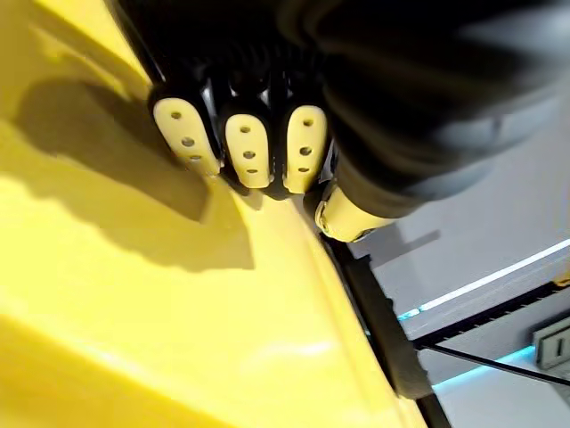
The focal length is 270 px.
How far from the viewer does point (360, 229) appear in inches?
4.02

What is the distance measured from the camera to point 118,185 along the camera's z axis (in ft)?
0.208

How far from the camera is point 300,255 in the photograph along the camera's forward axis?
192 millimetres

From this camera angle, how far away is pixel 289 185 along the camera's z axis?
11.5 centimetres

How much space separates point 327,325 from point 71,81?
15.3cm

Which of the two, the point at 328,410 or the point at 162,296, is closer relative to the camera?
the point at 162,296

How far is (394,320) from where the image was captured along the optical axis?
302 millimetres

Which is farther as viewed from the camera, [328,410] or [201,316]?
[328,410]

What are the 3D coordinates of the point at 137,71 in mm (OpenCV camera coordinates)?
(-61, -57, 104)

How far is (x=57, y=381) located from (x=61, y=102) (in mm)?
59

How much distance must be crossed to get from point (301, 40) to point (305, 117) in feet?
0.071

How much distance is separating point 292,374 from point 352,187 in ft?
0.205

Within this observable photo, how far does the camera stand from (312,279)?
0.187 metres

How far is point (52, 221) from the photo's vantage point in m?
0.043

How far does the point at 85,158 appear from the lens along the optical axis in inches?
2.35

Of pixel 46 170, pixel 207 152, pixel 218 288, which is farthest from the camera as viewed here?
pixel 207 152

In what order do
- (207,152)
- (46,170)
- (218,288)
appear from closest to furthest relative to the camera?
(46,170)
(218,288)
(207,152)

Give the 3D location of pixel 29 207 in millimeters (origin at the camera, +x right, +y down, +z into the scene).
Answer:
(-43, -2, 43)

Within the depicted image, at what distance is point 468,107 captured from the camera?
4.7cm

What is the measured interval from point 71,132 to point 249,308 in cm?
6.4

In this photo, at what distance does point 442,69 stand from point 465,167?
26 mm

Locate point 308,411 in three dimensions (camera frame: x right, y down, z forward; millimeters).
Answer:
(4, 62, 86)

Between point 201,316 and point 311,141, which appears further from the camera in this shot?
point 311,141
